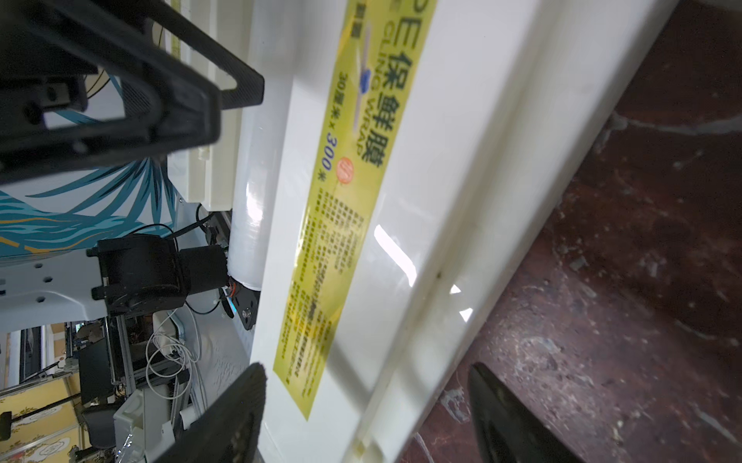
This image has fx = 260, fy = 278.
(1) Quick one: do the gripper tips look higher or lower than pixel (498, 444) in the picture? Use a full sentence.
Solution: In the picture, the gripper tips appear higher than pixel (498, 444).
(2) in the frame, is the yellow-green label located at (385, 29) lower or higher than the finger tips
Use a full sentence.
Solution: In the frame, the yellow-green label located at (385, 29) appears higher than the finger tips.
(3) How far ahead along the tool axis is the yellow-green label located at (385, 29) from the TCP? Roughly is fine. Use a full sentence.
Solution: In the pointing direction, the distance still to close between the jaws and the yellow-green label located at (385, 29) is 2 centimetres.
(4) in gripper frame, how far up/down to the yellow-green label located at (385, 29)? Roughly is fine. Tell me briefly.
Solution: Move 10 centimetres up.
